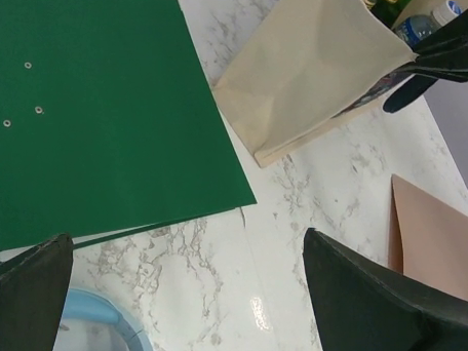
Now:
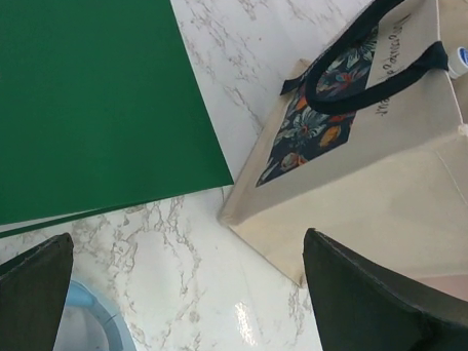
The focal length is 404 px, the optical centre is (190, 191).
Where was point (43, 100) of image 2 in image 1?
[78, 131]
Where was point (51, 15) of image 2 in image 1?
[88, 58]
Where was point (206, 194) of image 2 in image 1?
[228, 220]
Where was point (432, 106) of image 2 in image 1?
moved
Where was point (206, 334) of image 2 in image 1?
out of view
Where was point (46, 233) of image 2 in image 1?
[77, 254]
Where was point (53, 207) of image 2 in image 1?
[85, 227]
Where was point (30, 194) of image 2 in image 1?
[64, 215]
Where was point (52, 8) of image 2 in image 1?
[89, 51]
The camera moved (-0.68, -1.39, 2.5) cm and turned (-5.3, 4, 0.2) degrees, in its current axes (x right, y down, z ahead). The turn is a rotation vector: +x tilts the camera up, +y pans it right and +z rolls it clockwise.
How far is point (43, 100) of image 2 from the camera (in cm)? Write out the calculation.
Match in image 1: (78, 131)
Lens distortion: small
Corrected for the turn = (78, 131) rotated by (5.3, -4, -0.2) degrees = (44, 91)
Parallax in y = 91 - 100 = -9 px, too small to triangulate
Estimated depth ~ 36.3 cm
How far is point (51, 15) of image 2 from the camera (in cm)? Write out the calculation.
Match in image 1: (88, 58)
Lens distortion: small
Corrected for the turn = (88, 58) rotated by (5.3, -4, -0.2) degrees = (52, 12)
Parallax in y = 12 - 15 = -3 px, too small to triangulate
Estimated depth ~ 39.7 cm
